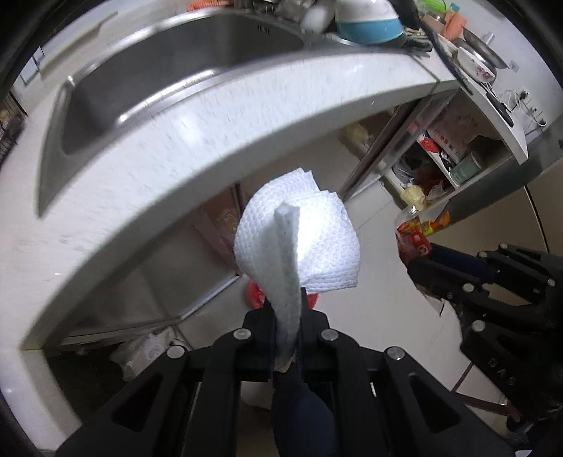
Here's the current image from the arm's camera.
Q: Are the camera and the surface at (384, 204) separated by more than 0.55m?
A: Yes
B: No
A: A: Yes
Q: Are the camera and the surface at (251, 388) separated by more than 0.3m?
A: Yes
B: No
A: A: Yes
Q: Are the camera and the surface at (127, 183) separated by more than 0.21m?
A: Yes
B: No
A: B: No
Q: Are the camera and the surface at (226, 82) separated by more than 0.061m?
A: No
B: Yes
A: B: Yes
